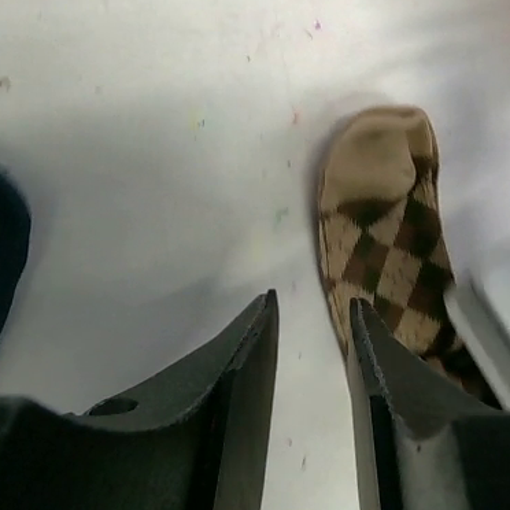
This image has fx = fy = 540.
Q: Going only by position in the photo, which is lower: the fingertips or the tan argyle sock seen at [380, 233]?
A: the fingertips
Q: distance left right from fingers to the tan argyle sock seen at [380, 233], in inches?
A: 1.0 in to the right
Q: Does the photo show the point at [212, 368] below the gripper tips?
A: yes
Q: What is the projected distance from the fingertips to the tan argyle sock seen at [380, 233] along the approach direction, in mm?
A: 78 mm
